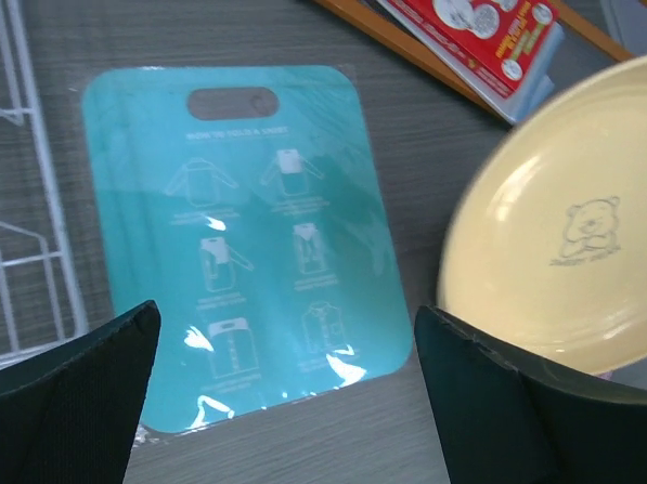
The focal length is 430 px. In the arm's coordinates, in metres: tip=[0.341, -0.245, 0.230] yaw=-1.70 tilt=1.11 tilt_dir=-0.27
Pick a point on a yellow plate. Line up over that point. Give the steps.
Yellow plate: pixel (544, 267)
Going straight down, the gripper lands at: (218, 337)
Offset right in the picture ≈ 0.174 m
Offset up in the picture ≈ 0.037 m
Picture right, in the arm's axes = (cos(yaw), sin(yaw)) = (cos(-1.70), sin(-1.70)) = (-0.129, -0.992)
Picture up, in the arm's axes = (-sin(yaw), cos(yaw)) = (0.992, -0.129)
Move = offset right × picture right + offset up × picture up = 0.174 × (-0.129, -0.992) + 0.037 × (0.992, -0.129) = (0.014, -0.177) m
Target = tip + move = (0.341, -0.245) + (0.014, -0.177) = (0.355, -0.422) m
Length of the move = √(0.014² + (-0.177)²) = 0.178 m
Lined up to begin with (within 0.02 m)? 0.178 ≥ 0.02, so no
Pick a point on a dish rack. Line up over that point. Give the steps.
Dish rack: pixel (16, 295)
Going straight down, the gripper lands at: (218, 337)
Offset right in the picture ≈ -0.148 m
Offset up in the picture ≈ 0.027 m
Picture right, in the arm's axes = (cos(yaw), sin(yaw)) = (cos(-1.70), sin(-1.70)) = (-0.129, -0.992)
Picture up, in the arm's axes = (-sin(yaw), cos(yaw)) = (0.992, -0.129)
Move = offset right × picture right + offset up × picture up = -0.148 × (-0.129, -0.992) + 0.027 × (0.992, -0.129) = (0.046, 0.143) m
Target = tip + move = (0.341, -0.245) + (0.046, 0.143) = (0.387, -0.102) m
Length of the move = √(0.046² + 0.143²) = 0.150 m
Lined up to begin with (within 0.02 m)? 0.150 ≥ 0.02, so no
